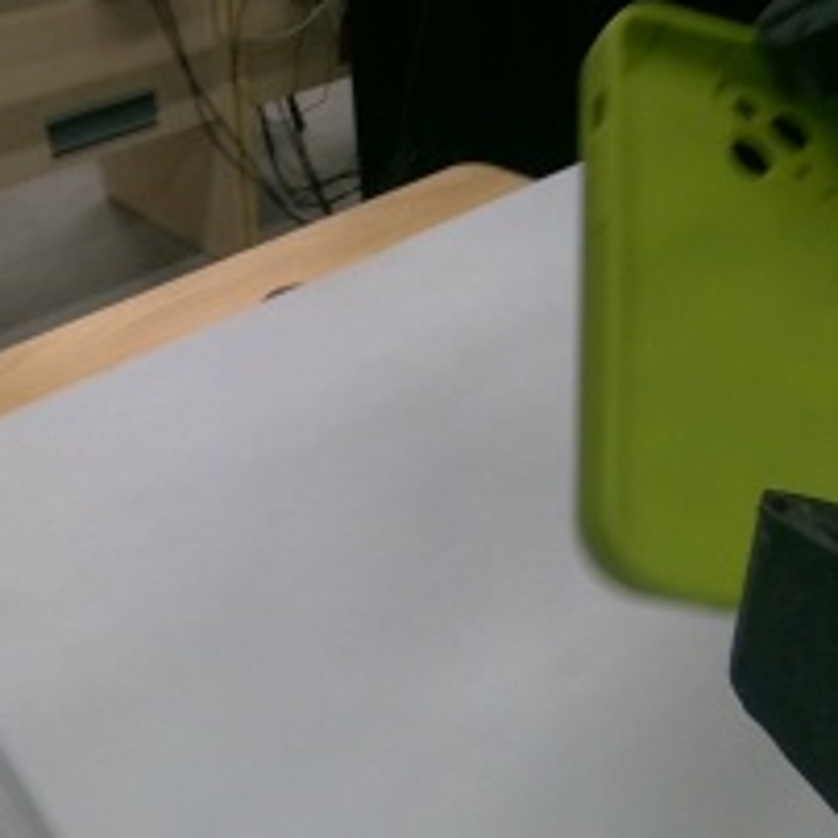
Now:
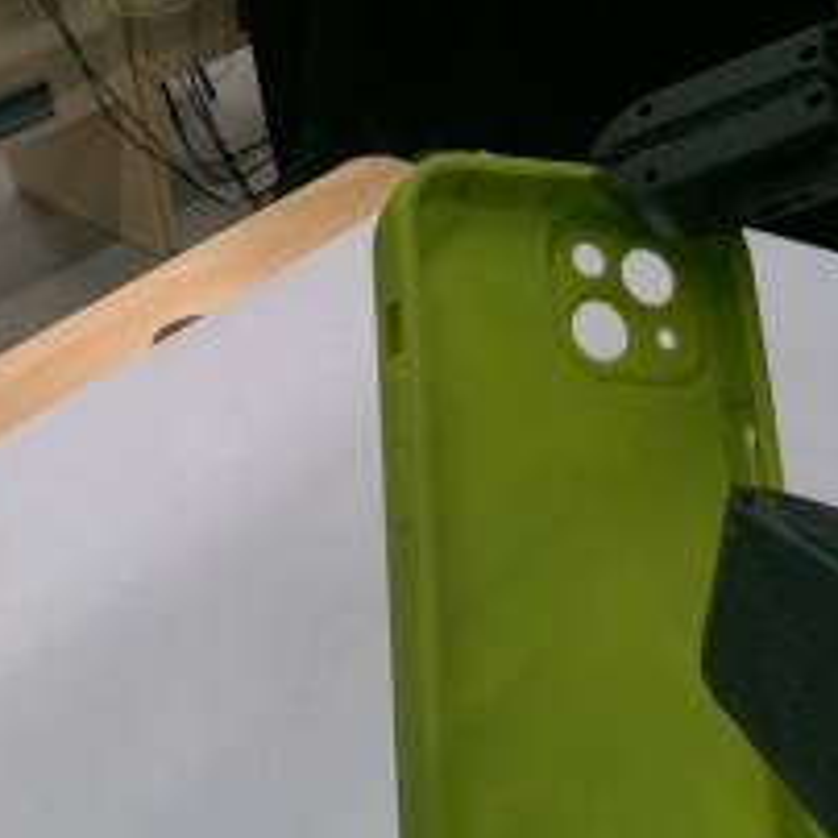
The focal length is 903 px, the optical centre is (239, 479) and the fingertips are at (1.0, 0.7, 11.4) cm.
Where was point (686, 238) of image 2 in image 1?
[824, 97]
